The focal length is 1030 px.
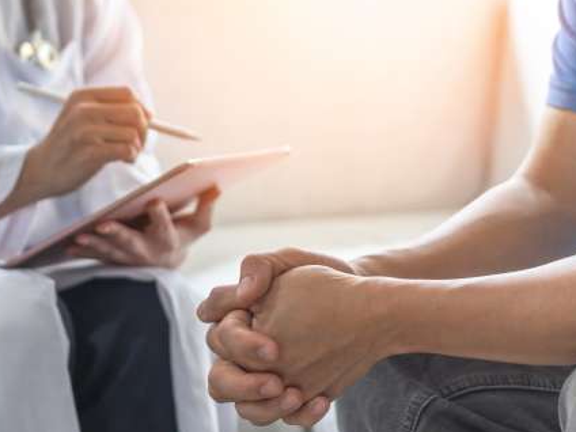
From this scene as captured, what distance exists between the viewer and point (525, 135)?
1.67 meters

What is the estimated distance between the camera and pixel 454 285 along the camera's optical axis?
75cm

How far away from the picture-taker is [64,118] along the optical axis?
1070 mm

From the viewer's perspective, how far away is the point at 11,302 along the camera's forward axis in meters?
1.03

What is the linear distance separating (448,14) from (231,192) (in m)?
0.47

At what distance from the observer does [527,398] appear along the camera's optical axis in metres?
0.84

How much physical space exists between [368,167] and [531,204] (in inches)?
30.4

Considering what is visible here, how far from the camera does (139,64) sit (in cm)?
137

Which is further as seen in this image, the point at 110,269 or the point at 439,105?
the point at 439,105

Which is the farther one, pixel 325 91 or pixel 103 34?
pixel 325 91

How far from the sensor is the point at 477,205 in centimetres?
98

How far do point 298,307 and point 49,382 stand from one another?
0.37 m

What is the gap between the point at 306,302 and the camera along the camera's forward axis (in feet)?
2.54

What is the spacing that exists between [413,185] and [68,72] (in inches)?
27.9

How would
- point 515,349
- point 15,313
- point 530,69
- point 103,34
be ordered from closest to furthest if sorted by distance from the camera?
point 515,349 < point 15,313 < point 103,34 < point 530,69

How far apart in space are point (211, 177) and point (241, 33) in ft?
1.86

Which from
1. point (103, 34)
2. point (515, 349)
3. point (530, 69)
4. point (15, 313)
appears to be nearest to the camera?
point (515, 349)

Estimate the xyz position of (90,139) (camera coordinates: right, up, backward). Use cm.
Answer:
(-20, 8, -106)

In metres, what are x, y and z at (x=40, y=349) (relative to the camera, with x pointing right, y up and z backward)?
(-0.25, -0.13, -1.03)

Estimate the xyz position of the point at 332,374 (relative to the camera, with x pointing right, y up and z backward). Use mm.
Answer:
(34, -123, -794)

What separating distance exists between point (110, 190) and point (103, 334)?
22cm

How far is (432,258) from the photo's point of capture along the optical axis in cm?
93

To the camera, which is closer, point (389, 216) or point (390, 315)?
point (390, 315)
